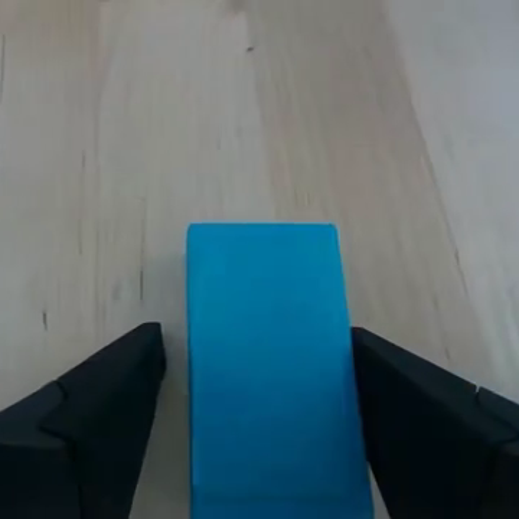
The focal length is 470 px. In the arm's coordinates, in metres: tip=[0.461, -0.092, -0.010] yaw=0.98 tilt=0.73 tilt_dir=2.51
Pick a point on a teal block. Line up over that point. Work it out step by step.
Teal block: pixel (264, 289)
Where the gripper would land: (249, 345)
Offset right in the image ≈ 0.000 m
Offset up in the image ≈ 0.006 m
Image right, in the arm's axes = (cos(yaw), sin(yaw)) = (cos(0.98), sin(0.98)) = (0.557, 0.830)
Image up, in the arm's axes = (-sin(yaw), cos(yaw)) = (-0.830, 0.557)
Move = offset right * image right + offset up * image up = 0.000 * (0.557, 0.830) + 0.006 * (-0.830, 0.557) = (-0.005, 0.003) m
Target = tip + move = (0.461, -0.092) + (-0.005, 0.003) = (0.456, -0.089) m
Distance to move = sqrt((-0.005)^2 + 0.003^2) = 0.006 m
Lined up before moving (within 0.02 m)? 0.006 < 0.02, so yes
